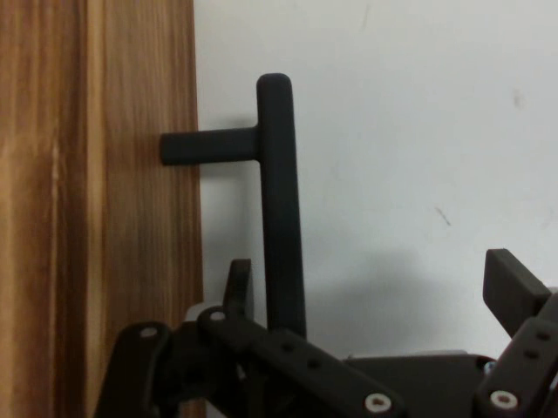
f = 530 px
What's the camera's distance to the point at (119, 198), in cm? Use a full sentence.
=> Relative to the camera, the point at (119, 198) sits at a depth of 17.1 cm.
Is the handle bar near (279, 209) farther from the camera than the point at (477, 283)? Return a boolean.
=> False
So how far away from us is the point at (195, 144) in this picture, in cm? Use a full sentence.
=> The distance from the camera to the point at (195, 144) is 21.0 cm.
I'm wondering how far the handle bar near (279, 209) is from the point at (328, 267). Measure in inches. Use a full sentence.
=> The direct distance between the point at (328, 267) and the handle bar near (279, 209) works out to 2.7 in.
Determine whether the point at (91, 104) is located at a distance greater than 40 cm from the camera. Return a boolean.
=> False
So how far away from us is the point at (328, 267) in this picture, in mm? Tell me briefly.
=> The point at (328, 267) sits 258 mm from the camera.
